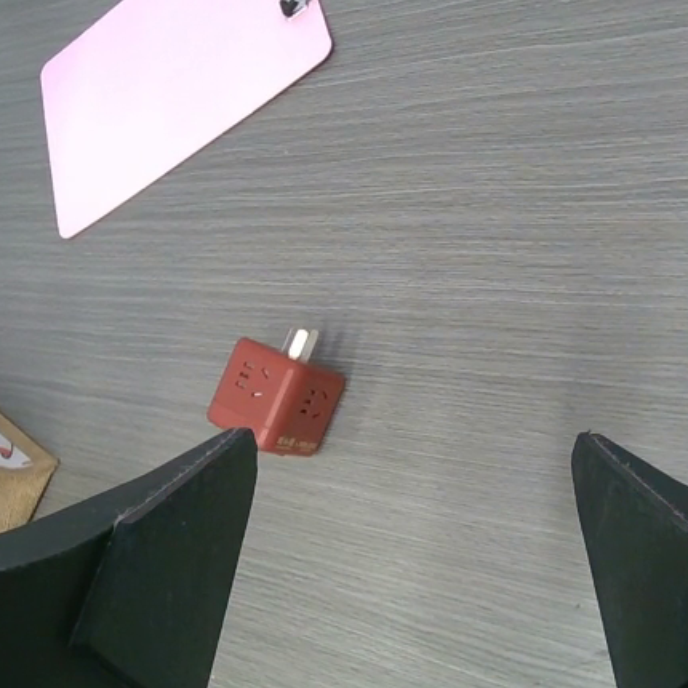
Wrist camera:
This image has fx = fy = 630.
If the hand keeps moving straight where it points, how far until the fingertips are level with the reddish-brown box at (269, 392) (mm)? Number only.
144

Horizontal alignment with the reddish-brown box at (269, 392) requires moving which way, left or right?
left

